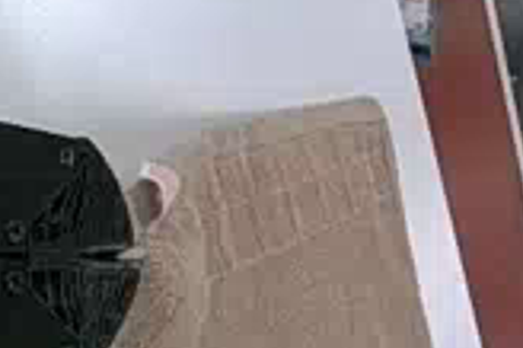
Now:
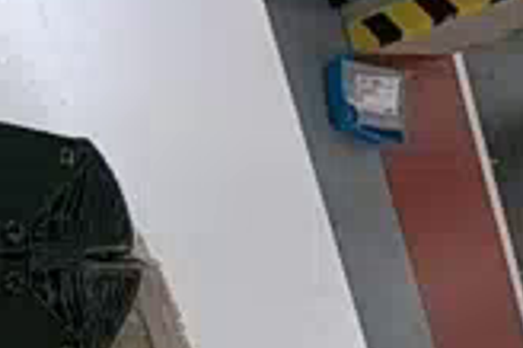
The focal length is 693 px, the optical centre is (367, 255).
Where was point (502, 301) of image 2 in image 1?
[516, 218]
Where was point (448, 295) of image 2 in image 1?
[466, 210]
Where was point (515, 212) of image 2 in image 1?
out of view
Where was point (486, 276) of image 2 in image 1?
[502, 192]
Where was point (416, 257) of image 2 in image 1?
[438, 172]
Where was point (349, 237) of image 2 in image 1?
hidden
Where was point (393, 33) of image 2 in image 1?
out of view
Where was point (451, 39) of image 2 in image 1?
out of view
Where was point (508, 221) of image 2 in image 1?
out of view
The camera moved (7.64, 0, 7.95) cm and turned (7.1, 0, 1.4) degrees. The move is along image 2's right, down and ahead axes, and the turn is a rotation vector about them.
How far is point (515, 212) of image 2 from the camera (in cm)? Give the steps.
In image 1: out of view, so can't triangulate
Depth by eye ≈ 319.3 cm
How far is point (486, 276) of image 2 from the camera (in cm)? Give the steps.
In image 1: (502, 192)
Lens distortion: small
With the camera's turn undone = (502, 192) rotated by (-7.1, 0, -1.4) degrees = (501, 275)
Shift in x = 501 - 486 = 15 px
Pixels from centre = 501 - 367 = 134 px
Depth = (focal length · move right - pixels from centre · move ahead) / shift = (693 · 7.64 - 134 · 7.95) / 15 = (5294.52 - 1065.3) / 15 = 4229.22 / 15 = 281.9 cm
